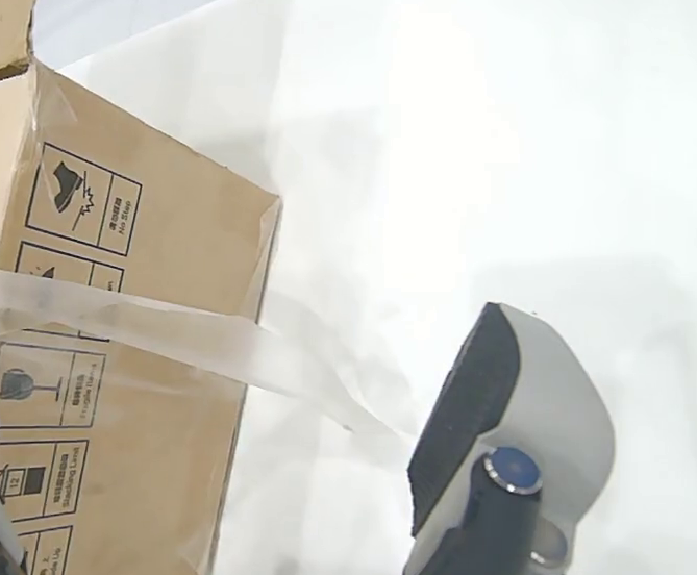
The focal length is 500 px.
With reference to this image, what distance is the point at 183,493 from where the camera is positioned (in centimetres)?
24.8

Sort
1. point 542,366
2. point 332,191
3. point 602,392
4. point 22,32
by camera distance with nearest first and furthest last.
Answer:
point 542,366 → point 22,32 → point 602,392 → point 332,191

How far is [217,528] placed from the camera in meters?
0.275

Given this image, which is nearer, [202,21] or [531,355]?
[531,355]

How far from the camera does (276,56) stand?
32.0cm

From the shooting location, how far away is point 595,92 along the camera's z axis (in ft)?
0.760

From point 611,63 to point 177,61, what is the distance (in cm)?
28.7

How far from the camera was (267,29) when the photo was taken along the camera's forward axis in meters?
0.329

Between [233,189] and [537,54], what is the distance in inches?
6.16

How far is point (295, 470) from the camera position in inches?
10.37

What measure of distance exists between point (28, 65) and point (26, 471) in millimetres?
156

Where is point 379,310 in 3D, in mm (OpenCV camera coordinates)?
(14, 14, 258)

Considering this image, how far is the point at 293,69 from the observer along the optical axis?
311 millimetres

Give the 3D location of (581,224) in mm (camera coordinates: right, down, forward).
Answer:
(93, -24, 225)

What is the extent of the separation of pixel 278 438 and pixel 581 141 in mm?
201

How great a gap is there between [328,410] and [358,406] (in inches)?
0.66

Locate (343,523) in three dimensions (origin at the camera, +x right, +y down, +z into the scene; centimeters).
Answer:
(-0.4, 11.6, 24.7)

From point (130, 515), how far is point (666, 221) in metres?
0.256

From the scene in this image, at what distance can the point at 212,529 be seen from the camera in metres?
0.269

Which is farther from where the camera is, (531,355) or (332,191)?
(332,191)

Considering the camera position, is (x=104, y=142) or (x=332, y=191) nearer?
(x=104, y=142)

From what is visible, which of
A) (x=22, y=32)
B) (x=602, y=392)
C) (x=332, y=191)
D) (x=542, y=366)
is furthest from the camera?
(x=332, y=191)

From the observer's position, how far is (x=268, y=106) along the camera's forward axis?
0.315m
